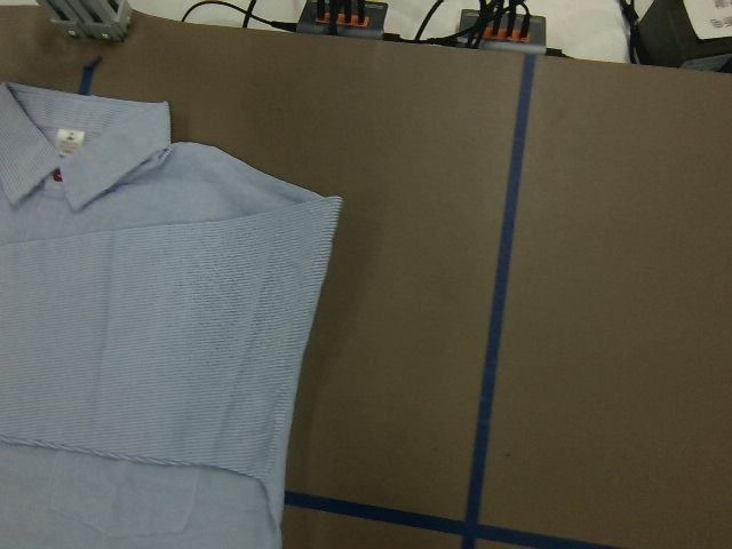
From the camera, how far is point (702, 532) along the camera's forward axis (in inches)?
14.98

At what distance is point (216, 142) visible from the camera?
47.0 cm

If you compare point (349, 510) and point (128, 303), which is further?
point (128, 303)

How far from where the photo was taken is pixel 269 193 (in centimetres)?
45.4

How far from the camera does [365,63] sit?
0.48m

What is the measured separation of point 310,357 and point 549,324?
192 millimetres

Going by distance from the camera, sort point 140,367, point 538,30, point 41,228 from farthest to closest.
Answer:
point 538,30
point 41,228
point 140,367

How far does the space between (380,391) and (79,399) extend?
24.0cm

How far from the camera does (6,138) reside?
477mm

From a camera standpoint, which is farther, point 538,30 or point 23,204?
point 538,30

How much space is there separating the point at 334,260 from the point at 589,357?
0.22m

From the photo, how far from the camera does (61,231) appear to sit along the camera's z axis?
1.499 feet

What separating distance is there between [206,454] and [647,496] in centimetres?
33.2

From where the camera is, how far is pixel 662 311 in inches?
16.39

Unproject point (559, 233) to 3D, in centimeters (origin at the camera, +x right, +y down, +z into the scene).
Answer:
(15.8, -3.2, 43.5)

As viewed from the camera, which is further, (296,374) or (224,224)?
(224,224)

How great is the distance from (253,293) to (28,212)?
0.716 ft

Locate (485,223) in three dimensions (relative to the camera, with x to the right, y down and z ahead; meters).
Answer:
(0.098, -0.041, 0.440)

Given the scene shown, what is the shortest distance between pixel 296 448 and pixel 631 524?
25.3 centimetres

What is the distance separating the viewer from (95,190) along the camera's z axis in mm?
460

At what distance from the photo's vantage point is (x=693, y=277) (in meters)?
0.42

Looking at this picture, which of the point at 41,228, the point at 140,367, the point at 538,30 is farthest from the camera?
the point at 538,30

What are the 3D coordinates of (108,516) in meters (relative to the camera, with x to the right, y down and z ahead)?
(-0.193, 0.181, 0.392)
